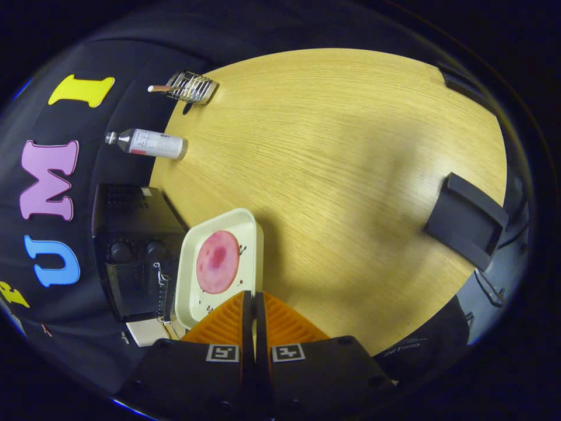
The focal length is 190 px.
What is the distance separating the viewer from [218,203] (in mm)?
304

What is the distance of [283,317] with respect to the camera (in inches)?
3.95

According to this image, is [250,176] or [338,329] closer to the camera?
[338,329]

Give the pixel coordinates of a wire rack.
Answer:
[191, 88]

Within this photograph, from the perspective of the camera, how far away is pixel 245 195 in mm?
268

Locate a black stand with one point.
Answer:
[466, 219]

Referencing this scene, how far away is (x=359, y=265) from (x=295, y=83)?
0.283m

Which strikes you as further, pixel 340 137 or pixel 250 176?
pixel 250 176

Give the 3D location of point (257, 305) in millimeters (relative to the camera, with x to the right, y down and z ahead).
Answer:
(-14, 74, 115)

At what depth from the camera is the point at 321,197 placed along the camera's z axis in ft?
0.662

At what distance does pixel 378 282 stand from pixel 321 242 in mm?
79

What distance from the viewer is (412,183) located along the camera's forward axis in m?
0.145

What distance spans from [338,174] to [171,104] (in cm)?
76.3

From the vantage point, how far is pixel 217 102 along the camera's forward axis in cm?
33.1

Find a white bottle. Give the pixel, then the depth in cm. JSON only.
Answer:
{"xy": [152, 142], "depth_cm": 31.4}

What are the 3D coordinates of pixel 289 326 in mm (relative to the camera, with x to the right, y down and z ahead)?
(8, 75, 90)

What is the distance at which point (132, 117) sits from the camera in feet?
1.560

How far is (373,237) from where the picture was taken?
166 millimetres

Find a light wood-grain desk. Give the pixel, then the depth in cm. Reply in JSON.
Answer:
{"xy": [340, 145], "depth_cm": 18.9}

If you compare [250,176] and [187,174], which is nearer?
[250,176]
